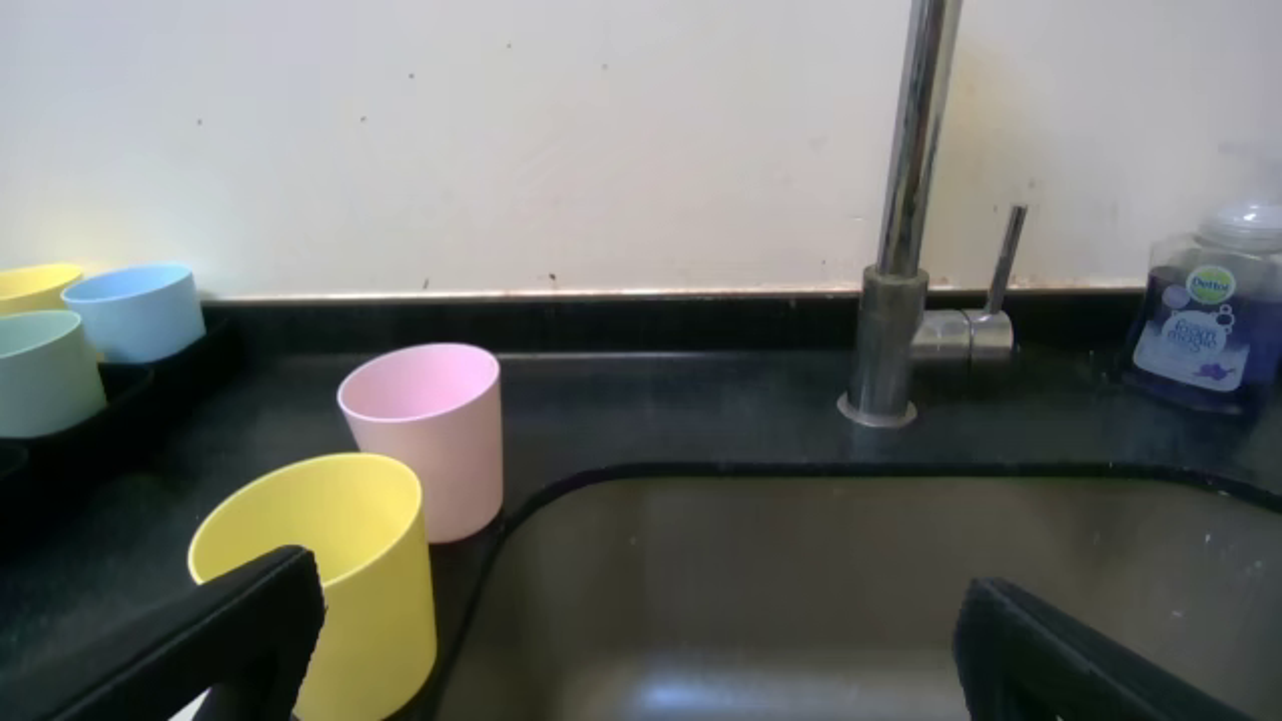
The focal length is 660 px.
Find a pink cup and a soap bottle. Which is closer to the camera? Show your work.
Pink cup: pixel (415, 433), depth ≈ 29.5 cm
Soap bottle: pixel (1204, 347), depth ≈ 39.8 cm
Depths: 29.5 < 39.8
Closer to the camera: pink cup
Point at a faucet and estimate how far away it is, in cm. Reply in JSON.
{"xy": [906, 333], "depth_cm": 38.4}
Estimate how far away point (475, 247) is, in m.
0.490
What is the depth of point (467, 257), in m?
0.494
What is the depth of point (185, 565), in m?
0.324
